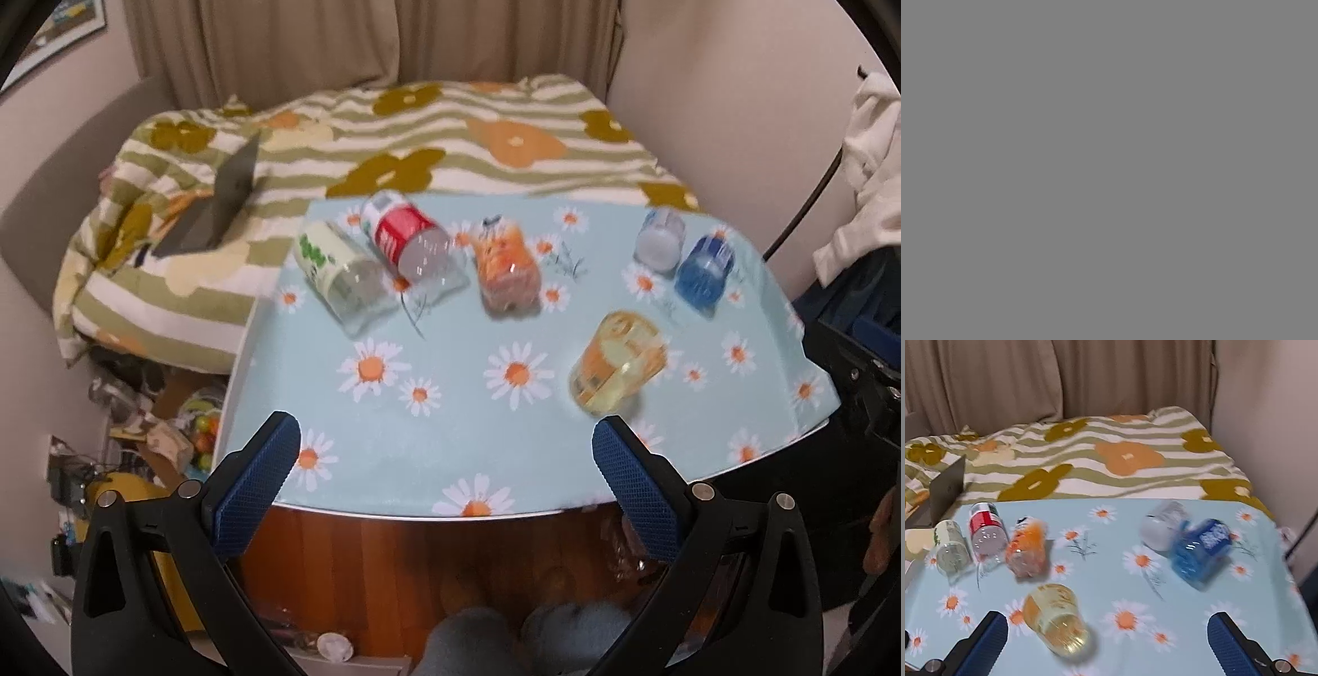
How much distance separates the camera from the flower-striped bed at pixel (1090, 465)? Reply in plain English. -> 90.9 cm or so.
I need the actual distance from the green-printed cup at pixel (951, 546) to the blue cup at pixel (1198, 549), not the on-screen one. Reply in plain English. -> 39.0 cm
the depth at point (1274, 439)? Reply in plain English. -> I'd estimate 78.5 cm.
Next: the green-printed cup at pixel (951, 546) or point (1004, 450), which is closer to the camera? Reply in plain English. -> The green-printed cup at pixel (951, 546).
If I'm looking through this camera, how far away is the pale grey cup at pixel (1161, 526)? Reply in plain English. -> Depth: 34.3 cm.
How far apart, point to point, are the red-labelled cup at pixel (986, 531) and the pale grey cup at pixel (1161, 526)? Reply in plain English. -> Roughly 28.0 cm in a straight line.
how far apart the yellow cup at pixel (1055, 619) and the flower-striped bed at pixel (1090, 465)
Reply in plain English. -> My estimate is 74.8 cm.
